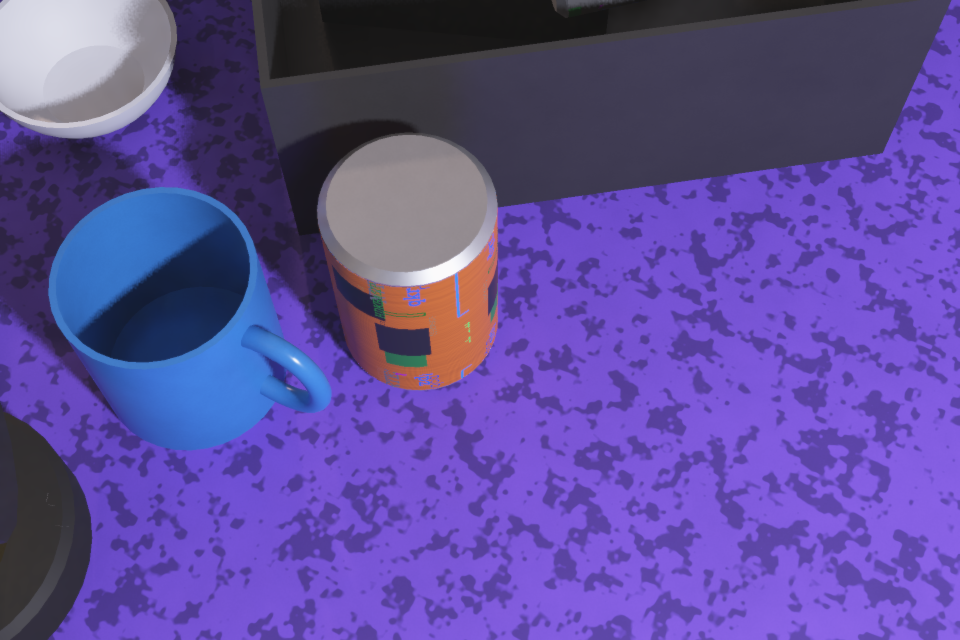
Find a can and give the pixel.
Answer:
[413,258]

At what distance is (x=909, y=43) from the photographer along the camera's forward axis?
1.971 feet

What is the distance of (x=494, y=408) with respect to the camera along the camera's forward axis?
62.0 cm

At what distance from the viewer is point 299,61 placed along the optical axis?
710mm

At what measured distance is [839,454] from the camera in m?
0.607

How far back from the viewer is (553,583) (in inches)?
22.89

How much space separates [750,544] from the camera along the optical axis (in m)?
0.588

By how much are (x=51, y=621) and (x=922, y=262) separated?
0.437 m

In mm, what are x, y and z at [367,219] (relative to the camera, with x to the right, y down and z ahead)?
(-46, -41, 539)

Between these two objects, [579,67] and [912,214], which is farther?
[912,214]

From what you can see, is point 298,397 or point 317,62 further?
point 317,62

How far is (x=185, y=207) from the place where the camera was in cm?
58.1

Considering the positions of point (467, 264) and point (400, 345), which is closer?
point (467, 264)

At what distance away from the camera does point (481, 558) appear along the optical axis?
0.587m

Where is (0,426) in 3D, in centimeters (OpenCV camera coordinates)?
(-18.9, 4.2, 52.3)

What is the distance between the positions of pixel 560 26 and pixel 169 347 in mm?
262

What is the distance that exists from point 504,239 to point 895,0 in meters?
0.212

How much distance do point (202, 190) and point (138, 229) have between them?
0.293ft
